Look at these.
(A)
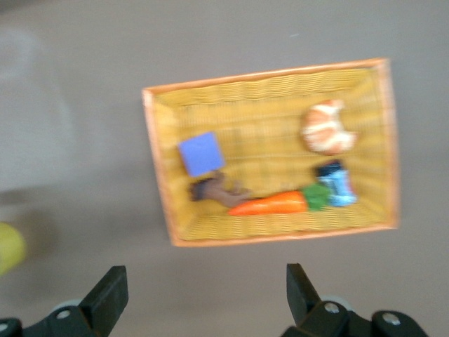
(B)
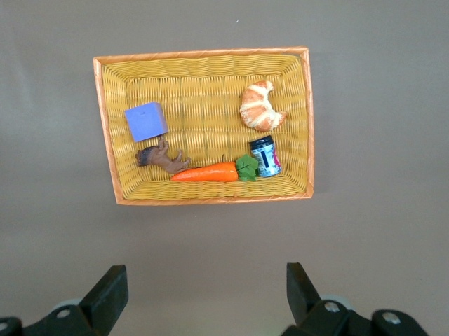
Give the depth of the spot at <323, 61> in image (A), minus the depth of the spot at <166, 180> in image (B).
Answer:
-0.092 metres
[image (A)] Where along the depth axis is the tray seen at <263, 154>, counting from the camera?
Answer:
0.509 metres
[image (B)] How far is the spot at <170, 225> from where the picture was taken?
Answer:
0.599 metres
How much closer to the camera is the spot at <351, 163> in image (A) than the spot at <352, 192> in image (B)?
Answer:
0.085 metres
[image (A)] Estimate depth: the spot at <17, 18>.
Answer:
0.512 metres
